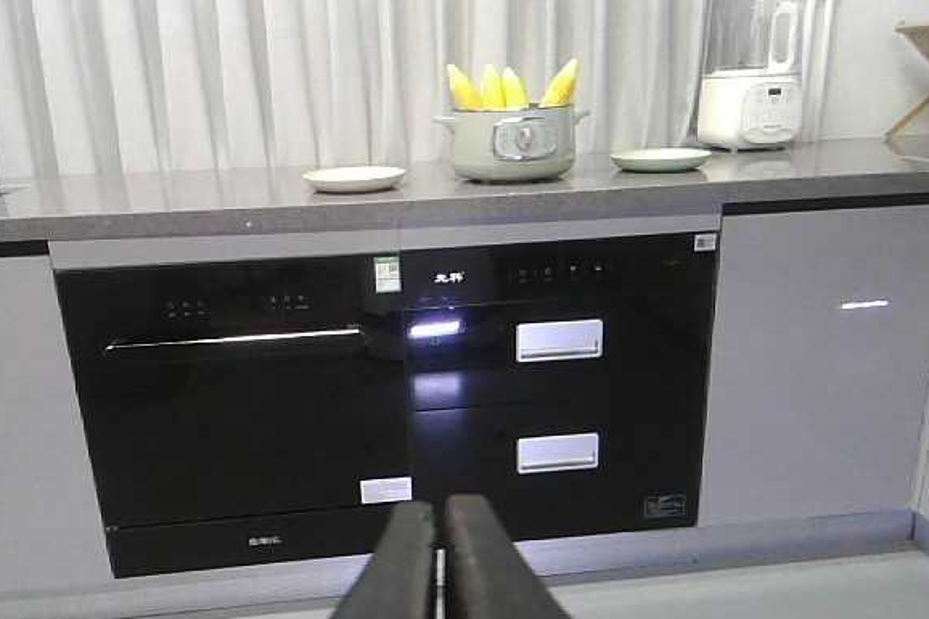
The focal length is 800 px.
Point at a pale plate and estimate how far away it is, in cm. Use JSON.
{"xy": [343, 177], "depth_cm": 156.1}
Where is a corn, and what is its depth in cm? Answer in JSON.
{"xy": [563, 84], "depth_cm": 151.8}
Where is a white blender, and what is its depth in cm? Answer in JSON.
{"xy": [749, 100], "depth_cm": 179.2}
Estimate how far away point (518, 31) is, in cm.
192.3
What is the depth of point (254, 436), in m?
1.489
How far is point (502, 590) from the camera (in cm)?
8.9
